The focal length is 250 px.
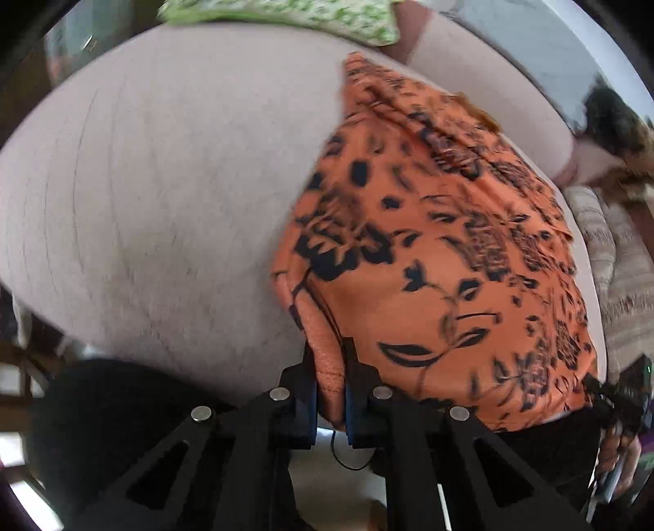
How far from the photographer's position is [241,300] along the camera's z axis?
12.6 cm

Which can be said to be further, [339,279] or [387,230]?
[387,230]

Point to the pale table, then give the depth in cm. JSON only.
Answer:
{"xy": [163, 184], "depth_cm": 13.2}

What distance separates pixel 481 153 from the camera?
0.849 ft

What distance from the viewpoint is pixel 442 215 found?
7.22 inches

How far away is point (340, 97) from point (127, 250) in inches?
10.24

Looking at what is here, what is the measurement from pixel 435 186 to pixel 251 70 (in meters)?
0.252

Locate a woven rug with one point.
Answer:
(621, 278)

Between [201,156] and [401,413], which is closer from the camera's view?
[401,413]

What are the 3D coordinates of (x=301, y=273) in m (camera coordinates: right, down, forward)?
(-0.013, -0.004, 0.131)

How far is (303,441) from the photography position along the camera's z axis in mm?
63

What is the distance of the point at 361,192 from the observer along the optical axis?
168 millimetres

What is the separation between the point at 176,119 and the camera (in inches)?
6.05

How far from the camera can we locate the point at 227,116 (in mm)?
169

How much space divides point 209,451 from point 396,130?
0.928ft

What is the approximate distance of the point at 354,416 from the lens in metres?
0.069

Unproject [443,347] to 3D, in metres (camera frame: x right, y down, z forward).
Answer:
(0.071, 0.041, 0.137)

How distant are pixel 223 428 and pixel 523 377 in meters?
0.216

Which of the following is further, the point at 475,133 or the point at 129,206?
the point at 475,133

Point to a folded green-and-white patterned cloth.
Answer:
(285, 16)
